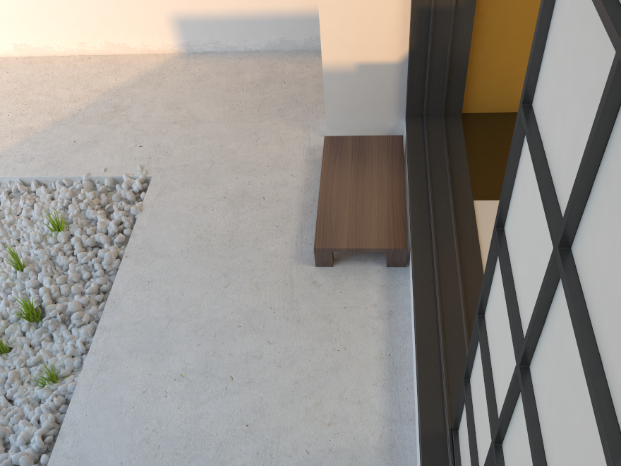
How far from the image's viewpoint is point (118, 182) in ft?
9.63

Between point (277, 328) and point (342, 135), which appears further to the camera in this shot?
point (342, 135)

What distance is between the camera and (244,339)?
7.17ft

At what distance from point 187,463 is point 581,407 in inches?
57.1

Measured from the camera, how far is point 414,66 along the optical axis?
2.67 metres

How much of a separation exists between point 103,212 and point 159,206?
240mm

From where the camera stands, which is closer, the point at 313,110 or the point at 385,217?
the point at 385,217

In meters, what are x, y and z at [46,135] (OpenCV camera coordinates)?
(-1.30, -0.48, 3.18)

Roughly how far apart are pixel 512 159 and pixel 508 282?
21 cm

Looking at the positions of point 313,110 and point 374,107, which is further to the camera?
point 313,110

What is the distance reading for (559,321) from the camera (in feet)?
2.59

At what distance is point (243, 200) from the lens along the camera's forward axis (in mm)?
2727

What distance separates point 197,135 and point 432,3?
1255 millimetres

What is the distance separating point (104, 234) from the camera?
8.62 ft

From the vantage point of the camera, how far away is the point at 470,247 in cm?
224

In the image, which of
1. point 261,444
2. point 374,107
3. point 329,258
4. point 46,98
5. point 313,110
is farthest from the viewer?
point 46,98

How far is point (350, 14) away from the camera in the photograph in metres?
2.58

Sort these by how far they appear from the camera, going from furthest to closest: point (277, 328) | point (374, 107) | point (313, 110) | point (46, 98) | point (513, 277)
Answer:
1. point (46, 98)
2. point (313, 110)
3. point (374, 107)
4. point (277, 328)
5. point (513, 277)

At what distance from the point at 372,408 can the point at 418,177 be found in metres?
1.01

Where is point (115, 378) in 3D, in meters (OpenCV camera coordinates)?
(-0.67, 0.50, 2.11)

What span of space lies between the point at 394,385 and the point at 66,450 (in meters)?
1.07

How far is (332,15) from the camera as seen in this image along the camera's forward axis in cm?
258

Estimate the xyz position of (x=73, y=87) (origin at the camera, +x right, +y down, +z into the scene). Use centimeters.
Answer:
(-127, -77, 349)
